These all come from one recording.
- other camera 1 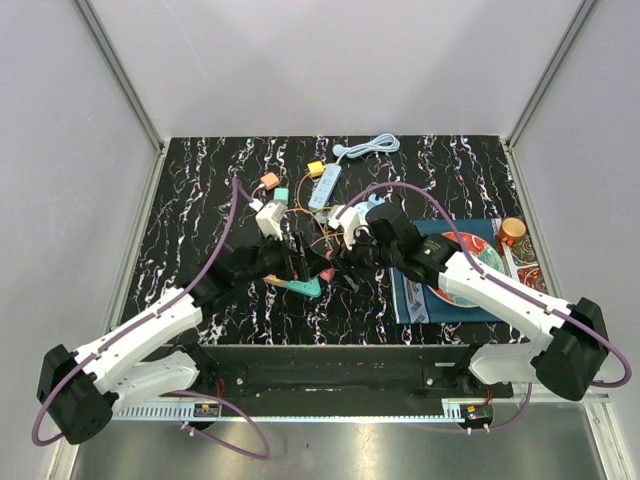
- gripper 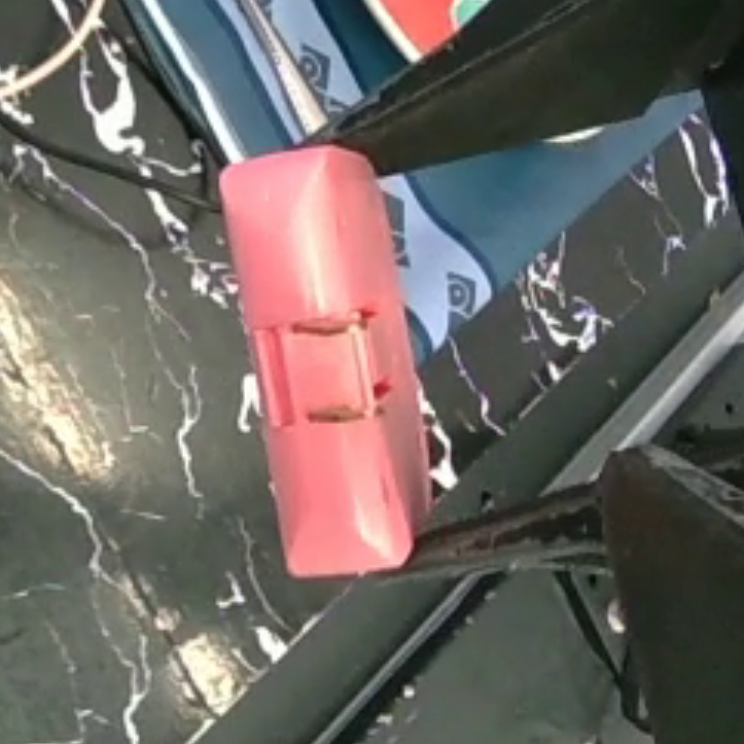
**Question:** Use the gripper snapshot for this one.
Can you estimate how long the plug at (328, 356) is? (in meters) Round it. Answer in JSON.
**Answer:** {"value_m": 0.06}

